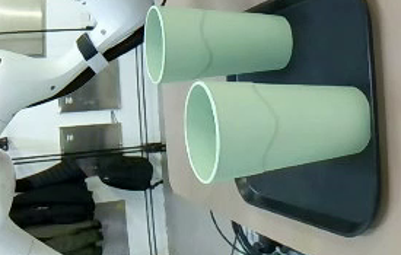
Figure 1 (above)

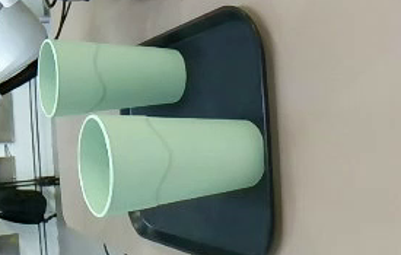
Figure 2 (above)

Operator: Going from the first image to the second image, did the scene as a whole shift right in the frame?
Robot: no
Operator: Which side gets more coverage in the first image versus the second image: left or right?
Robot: left
